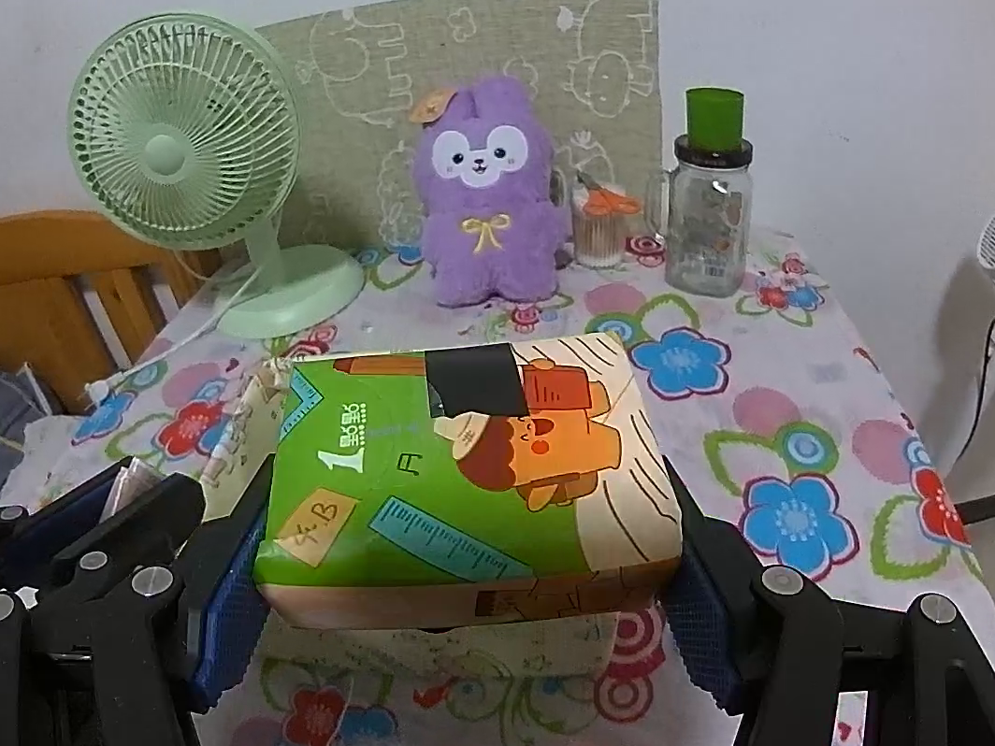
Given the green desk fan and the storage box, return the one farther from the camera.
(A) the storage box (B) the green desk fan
B

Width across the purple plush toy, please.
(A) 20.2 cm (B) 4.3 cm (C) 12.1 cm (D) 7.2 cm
C

